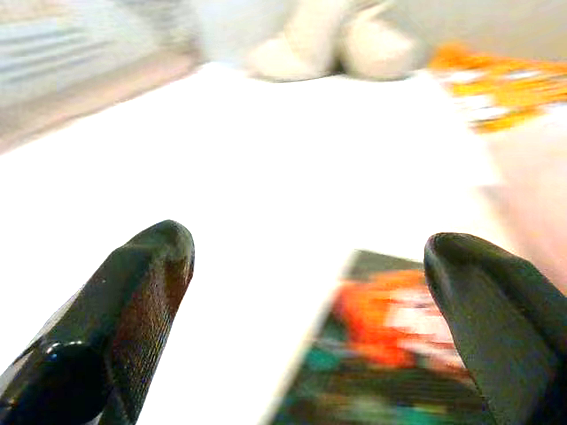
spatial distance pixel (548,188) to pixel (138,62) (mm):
954
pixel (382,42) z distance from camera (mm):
885
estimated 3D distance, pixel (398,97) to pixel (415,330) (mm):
645
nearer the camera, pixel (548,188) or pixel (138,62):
pixel (548,188)
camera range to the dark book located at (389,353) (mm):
251
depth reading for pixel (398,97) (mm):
792
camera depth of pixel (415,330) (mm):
264
